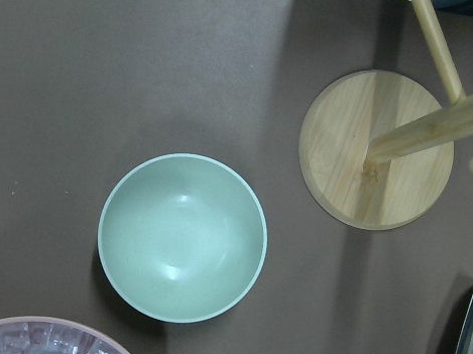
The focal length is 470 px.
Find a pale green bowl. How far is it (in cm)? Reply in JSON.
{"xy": [184, 236], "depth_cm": 41.7}
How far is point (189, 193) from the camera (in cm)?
40.8
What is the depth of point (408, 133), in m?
0.36
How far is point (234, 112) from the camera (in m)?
0.43
